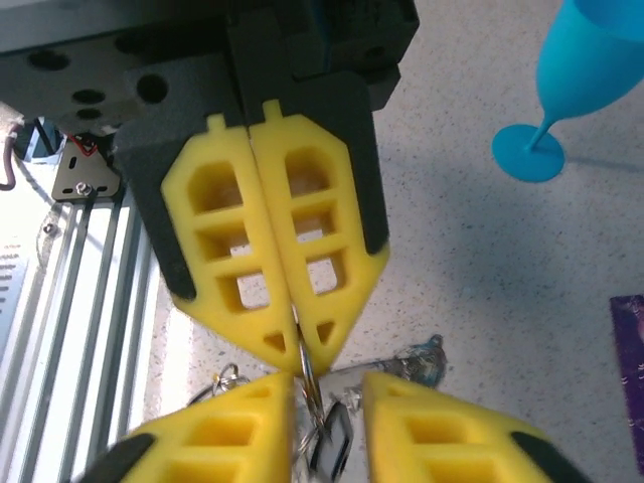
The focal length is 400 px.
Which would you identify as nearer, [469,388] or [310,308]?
[310,308]

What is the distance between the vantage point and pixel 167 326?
345mm

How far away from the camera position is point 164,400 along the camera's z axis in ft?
1.046

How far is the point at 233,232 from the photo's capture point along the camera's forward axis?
0.289ft

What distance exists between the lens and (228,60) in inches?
3.16

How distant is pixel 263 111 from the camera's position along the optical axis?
80 mm

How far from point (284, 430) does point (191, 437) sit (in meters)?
0.019

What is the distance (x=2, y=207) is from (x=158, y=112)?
0.437 meters

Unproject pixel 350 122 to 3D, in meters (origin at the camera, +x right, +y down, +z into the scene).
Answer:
(0.006, -0.026, 0.083)

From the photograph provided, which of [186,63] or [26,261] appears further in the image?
[26,261]

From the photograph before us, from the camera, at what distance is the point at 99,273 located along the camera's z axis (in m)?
0.368

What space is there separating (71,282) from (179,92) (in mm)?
358

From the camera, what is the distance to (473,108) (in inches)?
17.42

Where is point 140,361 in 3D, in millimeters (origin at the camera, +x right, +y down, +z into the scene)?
(-156, 99, 333)

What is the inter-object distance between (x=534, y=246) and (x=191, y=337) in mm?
325

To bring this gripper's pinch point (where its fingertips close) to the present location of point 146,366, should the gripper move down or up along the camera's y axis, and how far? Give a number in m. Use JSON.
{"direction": "down", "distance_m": 0.068}

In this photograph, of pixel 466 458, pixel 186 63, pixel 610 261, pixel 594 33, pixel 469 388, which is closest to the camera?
pixel 466 458

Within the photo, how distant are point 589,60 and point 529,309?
0.652ft

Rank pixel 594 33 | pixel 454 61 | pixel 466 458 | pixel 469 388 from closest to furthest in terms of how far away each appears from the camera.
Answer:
pixel 466 458 → pixel 594 33 → pixel 469 388 → pixel 454 61

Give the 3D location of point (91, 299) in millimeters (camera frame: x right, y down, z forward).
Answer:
(-212, 49, 357)

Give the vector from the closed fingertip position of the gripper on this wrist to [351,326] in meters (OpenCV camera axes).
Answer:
(0.005, -0.015, 0.002)

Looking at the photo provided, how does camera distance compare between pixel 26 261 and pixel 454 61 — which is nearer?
pixel 26 261

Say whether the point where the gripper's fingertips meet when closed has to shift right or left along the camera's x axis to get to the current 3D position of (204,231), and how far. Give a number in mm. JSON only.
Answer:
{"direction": "left", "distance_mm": 27}

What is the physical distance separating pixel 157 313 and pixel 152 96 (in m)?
0.305

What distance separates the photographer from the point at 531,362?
1.068ft

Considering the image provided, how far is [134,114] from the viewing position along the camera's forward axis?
9.9cm

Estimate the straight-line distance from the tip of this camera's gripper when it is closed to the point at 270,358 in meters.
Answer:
0.016
